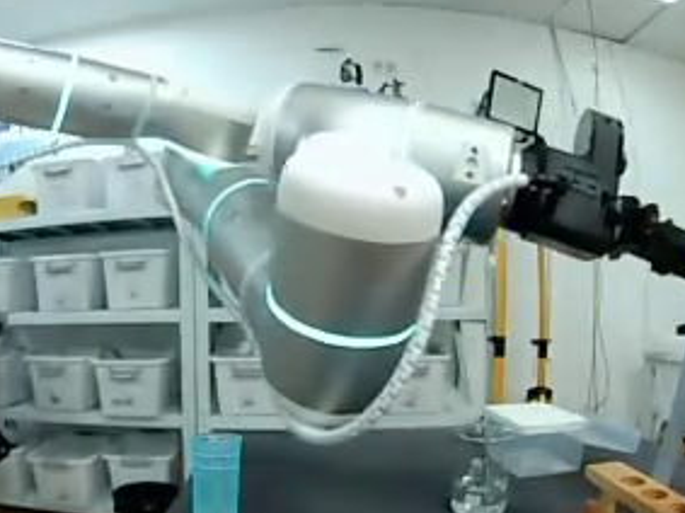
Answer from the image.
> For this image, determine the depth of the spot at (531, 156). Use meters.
0.36 m.
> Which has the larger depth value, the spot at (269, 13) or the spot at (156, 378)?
The spot at (269, 13).
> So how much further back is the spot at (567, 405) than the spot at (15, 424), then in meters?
0.47 m.
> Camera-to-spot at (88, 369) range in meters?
1.80 m.
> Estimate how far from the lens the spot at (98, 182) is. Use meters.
1.98 m.
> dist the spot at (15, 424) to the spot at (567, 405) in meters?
2.82 m.
